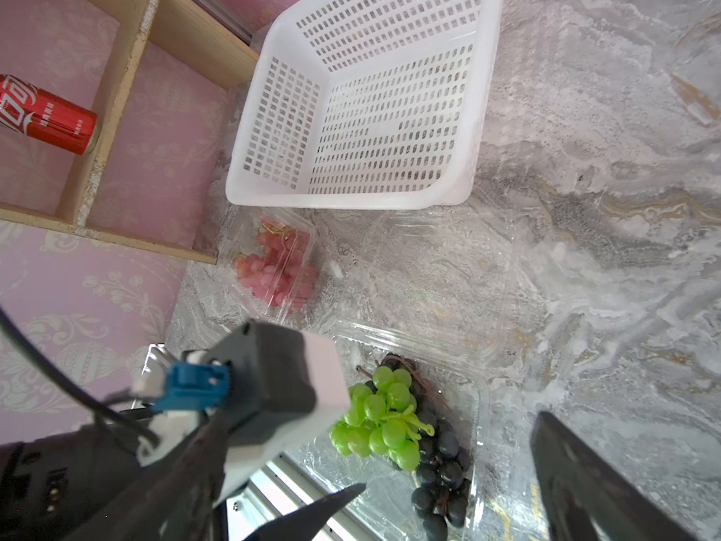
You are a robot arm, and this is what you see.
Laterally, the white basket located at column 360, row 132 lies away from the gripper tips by 2.4 centimetres left.
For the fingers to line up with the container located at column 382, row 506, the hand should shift 0.6 centimetres right.
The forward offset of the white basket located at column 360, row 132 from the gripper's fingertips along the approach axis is 41.3 centimetres.
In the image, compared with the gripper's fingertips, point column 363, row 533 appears lower.
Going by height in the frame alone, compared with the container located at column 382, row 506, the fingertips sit higher.
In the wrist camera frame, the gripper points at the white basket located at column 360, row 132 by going up.
